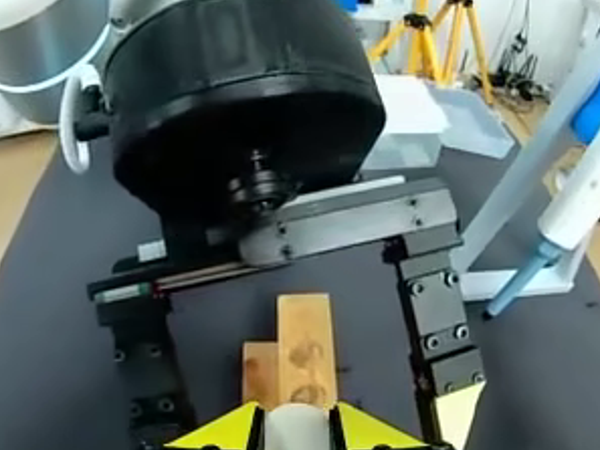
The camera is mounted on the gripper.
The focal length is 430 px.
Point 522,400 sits 30.9 centimeters from the camera.
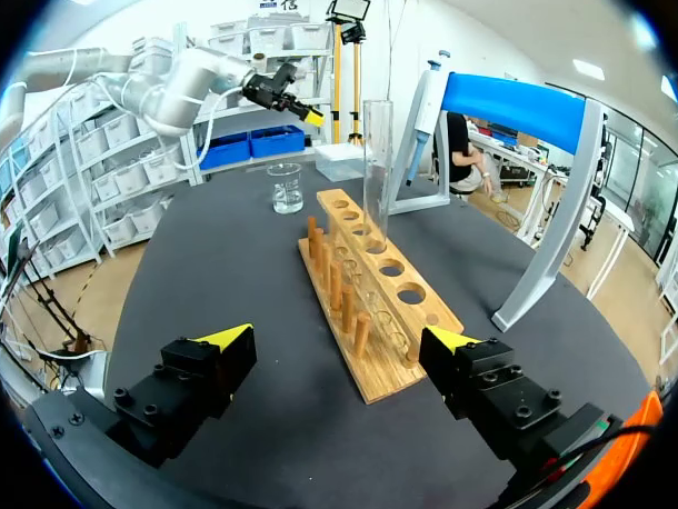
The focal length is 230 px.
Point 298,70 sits 126.6 centimeters from the camera.
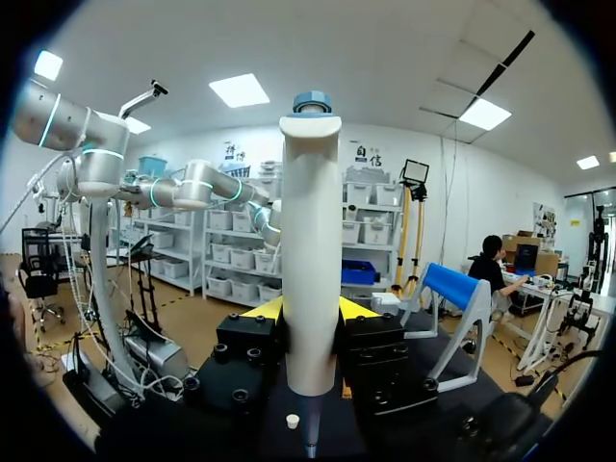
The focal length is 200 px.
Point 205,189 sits 65.2 centimeters from the camera.
